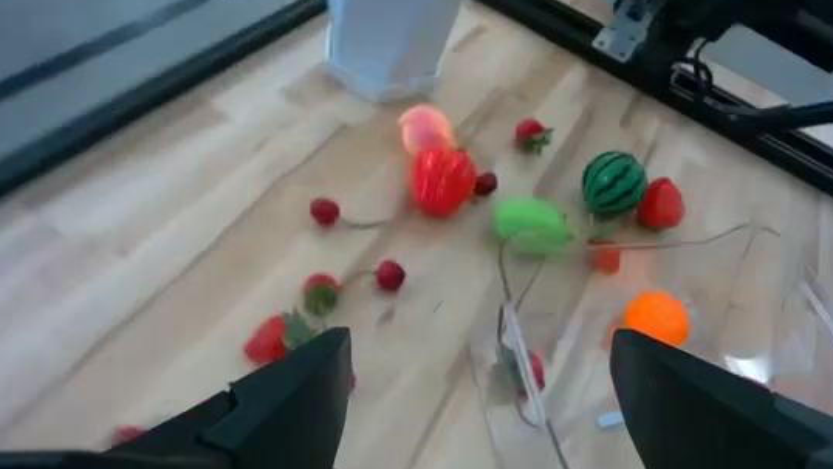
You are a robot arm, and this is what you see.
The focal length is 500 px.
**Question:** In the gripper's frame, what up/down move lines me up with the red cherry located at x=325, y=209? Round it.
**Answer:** The up/down offset of the red cherry located at x=325, y=209 from the tool axis, in the gripper's own frame, is 4 centimetres down.

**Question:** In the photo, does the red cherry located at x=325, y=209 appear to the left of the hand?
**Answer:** yes

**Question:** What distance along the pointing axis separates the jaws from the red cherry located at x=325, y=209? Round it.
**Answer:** Close to 30 centimetres.

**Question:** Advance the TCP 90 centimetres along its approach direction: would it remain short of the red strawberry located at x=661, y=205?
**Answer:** no

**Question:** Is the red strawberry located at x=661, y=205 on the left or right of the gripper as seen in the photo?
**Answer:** From what I can see, right.

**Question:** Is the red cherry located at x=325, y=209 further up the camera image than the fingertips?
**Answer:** Yes.

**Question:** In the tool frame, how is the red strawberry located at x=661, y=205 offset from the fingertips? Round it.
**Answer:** You'd move 21 centimetres right, 6 centimetres down and 38 centimetres forward.

